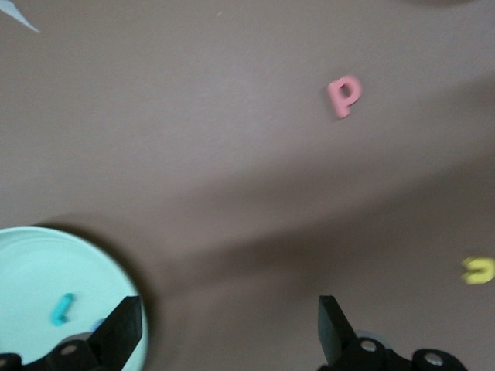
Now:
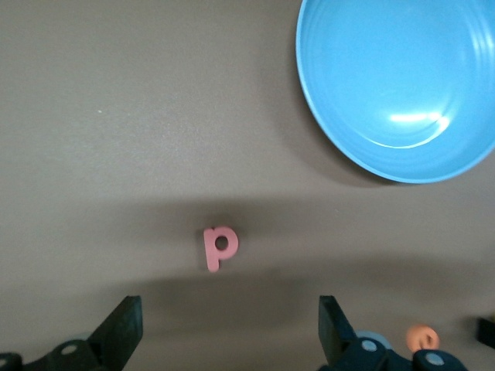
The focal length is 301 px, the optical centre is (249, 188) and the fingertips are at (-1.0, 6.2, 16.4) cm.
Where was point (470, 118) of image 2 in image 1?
out of view
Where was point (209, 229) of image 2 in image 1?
[332, 83]
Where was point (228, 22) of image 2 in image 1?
out of view
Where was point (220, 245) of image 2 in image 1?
[345, 93]
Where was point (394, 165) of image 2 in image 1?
out of view
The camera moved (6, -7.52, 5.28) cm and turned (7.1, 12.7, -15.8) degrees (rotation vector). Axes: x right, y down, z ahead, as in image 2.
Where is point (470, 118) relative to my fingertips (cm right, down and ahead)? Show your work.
Match in image 1: out of view, so can't triangulate
Depth ≈ 25.5 cm
Right of the camera ≈ 19.0 cm
Down from the camera ≈ -6.0 cm
From the fingertips = (right, down, depth) - fingertips = (19.0, -6.0, 25.5) - (-1.0, 6.2, 16.4) = (20.0, -12.2, 9.1) cm
Would the fingertips close on that exact spot? no
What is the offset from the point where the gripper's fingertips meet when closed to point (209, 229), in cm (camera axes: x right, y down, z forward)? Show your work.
Match in image 1: (332, 83)
Lens distortion: small
Corrected for the turn = (332, 83) rotated by (-7.1, -12.7, 15.8) degrees = (281, 142)
Disparity in y = 142 - 229 = -87 px
Pixels from centre = 142 - 188 = -46 px
Depth = (focal length * move down - pixels from centre * move ahead) / disparity = (301 * (-7.52) - (-46) * 5.28) / (-87) = (-2263.52 - (-242.88)) / (-87) = -2020.64 / (-87) = 23.2 cm
Right of the camera = (x - centre x) * depth / focal length = (209 - 249) * 23.2 / 301 = -3.1 cm
Down from the camera = (y - centre y) * depth / focal length = (229 - 188) * 23.2 / 301 = 3.2 cm
From the fingertips = (right, down, depth) - fingertips = (-3.1, 3.2, 23.2) - (-1.0, 6.2, 16.4) = (-2.1, -3.0, 6.8) cm
Would the fingertips close on that exact spot? no
